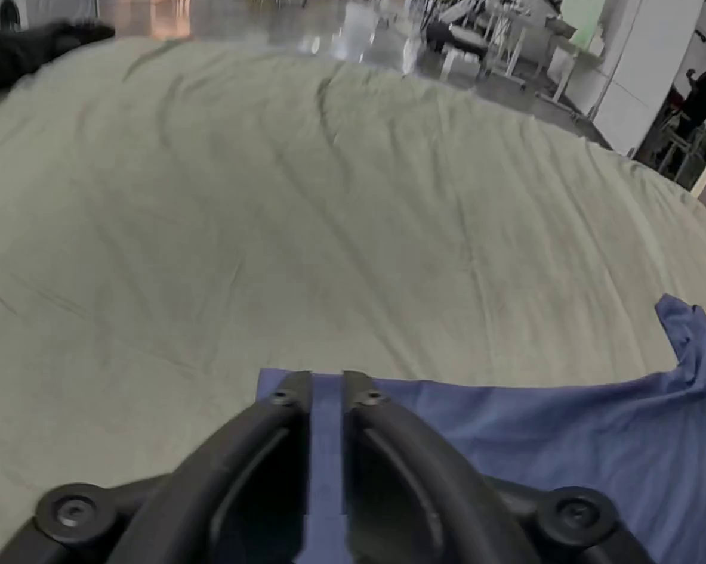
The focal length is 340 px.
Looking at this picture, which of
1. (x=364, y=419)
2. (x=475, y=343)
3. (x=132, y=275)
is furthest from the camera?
(x=475, y=343)

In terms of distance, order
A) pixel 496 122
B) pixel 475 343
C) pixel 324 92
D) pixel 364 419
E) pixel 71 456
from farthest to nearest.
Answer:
pixel 496 122 → pixel 324 92 → pixel 475 343 → pixel 71 456 → pixel 364 419

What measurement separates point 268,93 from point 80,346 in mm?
458

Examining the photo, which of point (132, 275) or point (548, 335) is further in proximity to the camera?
point (548, 335)

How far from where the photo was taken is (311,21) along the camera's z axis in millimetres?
3296

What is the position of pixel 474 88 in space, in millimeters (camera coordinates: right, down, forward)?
(1069, -1596, 2453)

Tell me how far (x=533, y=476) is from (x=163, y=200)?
0.380 meters

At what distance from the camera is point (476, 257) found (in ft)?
1.072

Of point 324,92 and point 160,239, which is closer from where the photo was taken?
point 160,239

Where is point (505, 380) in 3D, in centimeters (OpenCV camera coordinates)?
(11.8, 7.9, 24.6)

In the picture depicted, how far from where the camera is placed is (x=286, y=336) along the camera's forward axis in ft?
0.757

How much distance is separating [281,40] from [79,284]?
10.780ft

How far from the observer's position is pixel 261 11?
333.5 cm

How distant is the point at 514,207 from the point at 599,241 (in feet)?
0.502

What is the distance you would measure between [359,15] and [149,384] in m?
5.448

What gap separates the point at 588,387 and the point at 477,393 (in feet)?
0.374

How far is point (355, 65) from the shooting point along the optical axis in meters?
0.661

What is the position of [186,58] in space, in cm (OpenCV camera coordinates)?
(-34.4, -45.6, 53.9)

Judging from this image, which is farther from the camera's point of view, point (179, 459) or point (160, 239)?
point (160, 239)

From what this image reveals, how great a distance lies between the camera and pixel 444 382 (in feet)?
0.771

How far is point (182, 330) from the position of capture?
21.3 cm

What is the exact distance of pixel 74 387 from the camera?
0.165 m

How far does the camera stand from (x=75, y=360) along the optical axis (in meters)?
0.175
